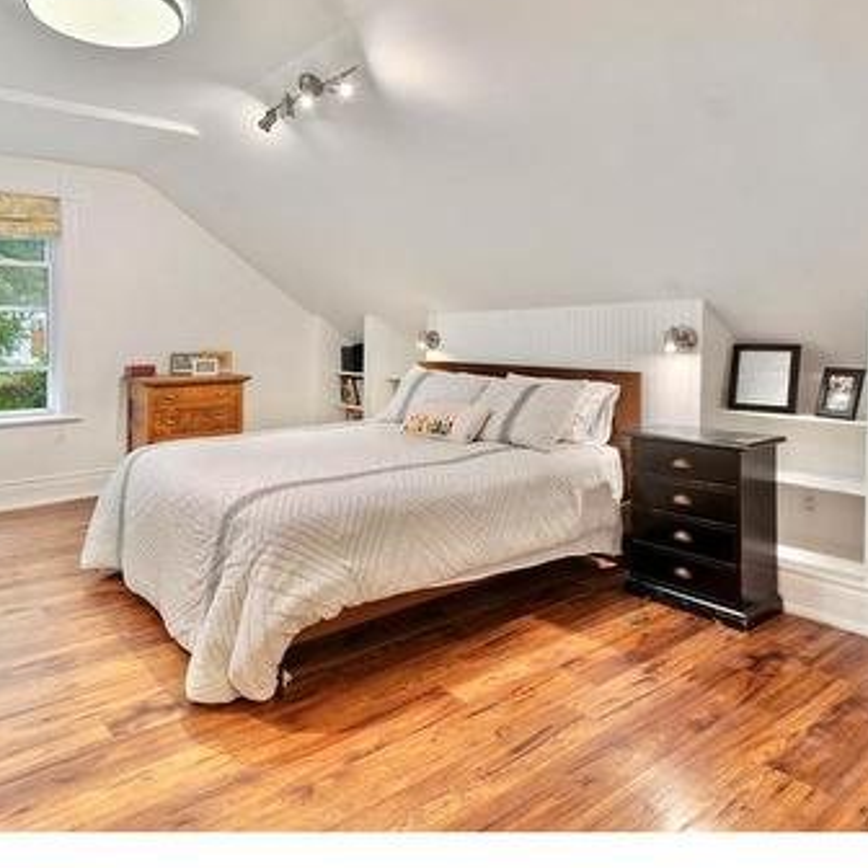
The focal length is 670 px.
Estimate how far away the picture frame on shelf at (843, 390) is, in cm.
297.9
